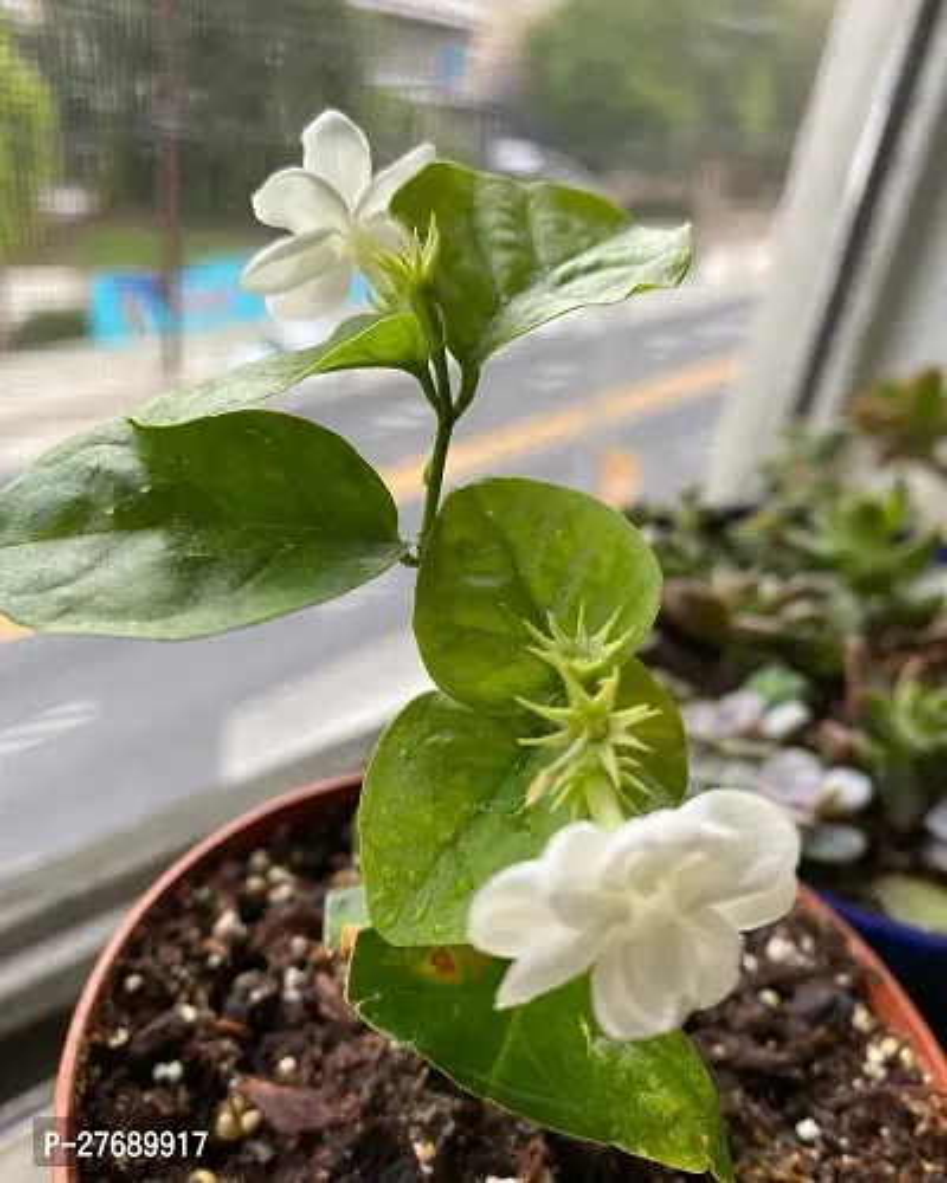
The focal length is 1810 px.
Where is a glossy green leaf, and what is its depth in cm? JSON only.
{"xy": [543, 1056], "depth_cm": 23.9}
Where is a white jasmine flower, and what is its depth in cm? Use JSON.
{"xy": [642, 909], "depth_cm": 19.8}
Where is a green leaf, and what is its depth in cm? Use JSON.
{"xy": [477, 805], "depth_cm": 22.7}
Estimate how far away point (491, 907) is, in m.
0.20
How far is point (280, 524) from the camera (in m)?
0.23
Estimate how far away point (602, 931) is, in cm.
19.6
